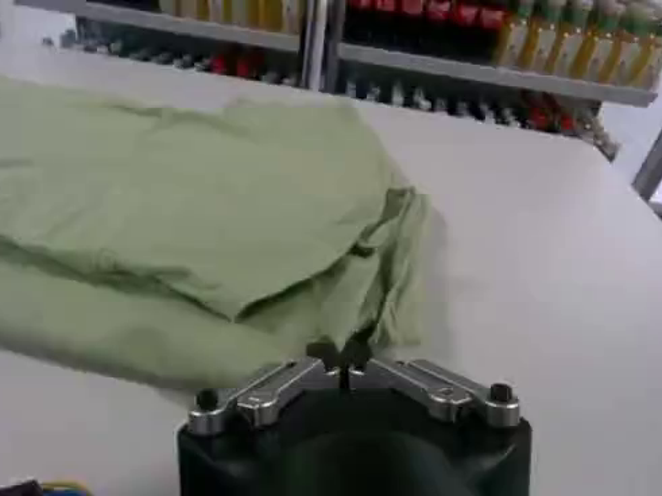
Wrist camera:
From the point at <86, 70> to the shirt seen at <134, 189> it is 35.5 centimetres.
The distance between the camera and the point at <111, 111> comes out to 50.0 centimetres.
Of the point at <577, 471> and the shirt seen at <134, 189>, the shallower in depth is the point at <577, 471>.
